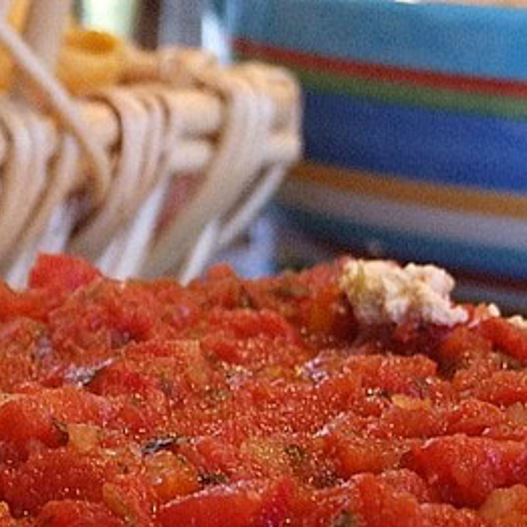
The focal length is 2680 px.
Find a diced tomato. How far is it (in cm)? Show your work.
Position in the image: (225, 511)
Opposite edges: (160, 525), (289, 497)
Size in pixels = sqrt((289 - 160)^2 + (525 - 497)^2) = 132 px
True size ≈ 2.4 cm
Depth = focal length * true size / size in pixels = 2680 * 2.4 / 132 = 48.7 cm
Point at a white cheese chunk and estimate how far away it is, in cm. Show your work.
Position in the image: (400, 293)
Opposite edges: (342, 281), (467, 311)
Size in pixels = sqrt((467 - 342)^2 + (311 - 281)^2) = 129 px
True size ≈ 2.8 cm
Depth = focal length * true size / size in pixels = 2680 * 2.8 / 129 = 58.2 cm
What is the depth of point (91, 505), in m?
0.489
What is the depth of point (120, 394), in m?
0.537
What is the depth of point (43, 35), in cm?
75.6
